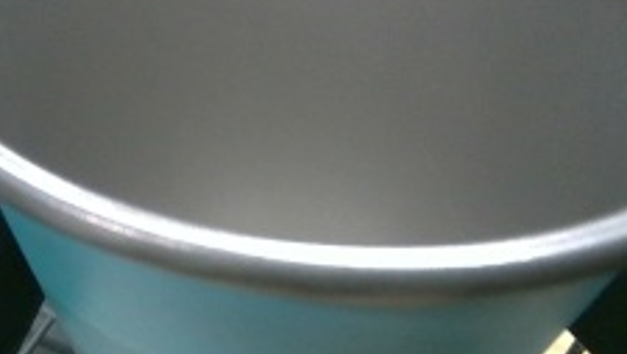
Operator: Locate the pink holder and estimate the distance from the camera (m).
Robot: I can't see the pink holder here.
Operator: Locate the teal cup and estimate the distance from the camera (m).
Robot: (271,335), 0.048 m
